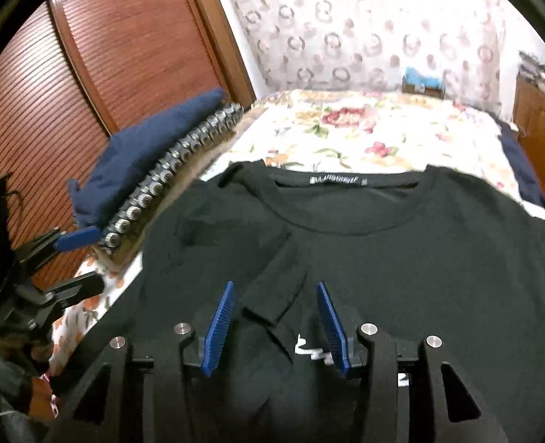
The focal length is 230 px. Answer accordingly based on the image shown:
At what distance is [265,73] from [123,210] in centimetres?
200.8

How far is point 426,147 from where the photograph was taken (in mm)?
581

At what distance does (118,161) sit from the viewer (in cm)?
21.3

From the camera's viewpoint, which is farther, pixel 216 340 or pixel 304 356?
pixel 304 356

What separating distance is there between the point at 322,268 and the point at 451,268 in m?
0.096

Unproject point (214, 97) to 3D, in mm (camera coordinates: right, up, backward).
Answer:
(-84, 181, -288)

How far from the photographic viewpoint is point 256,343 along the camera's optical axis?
0.121 metres

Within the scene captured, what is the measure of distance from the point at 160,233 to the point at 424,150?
73.6 cm

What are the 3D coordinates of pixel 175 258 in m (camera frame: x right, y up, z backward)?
(-0.086, -0.032, -0.186)

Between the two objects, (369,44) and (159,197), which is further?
(369,44)

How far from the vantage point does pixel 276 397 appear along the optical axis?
9.7 centimetres

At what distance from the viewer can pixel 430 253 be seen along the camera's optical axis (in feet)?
0.430

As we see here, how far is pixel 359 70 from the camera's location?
1.349 m

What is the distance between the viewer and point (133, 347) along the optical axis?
62 millimetres

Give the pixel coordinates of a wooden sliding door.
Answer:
[105,59]

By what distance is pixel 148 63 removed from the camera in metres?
0.644

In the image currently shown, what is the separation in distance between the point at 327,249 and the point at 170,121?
237 mm
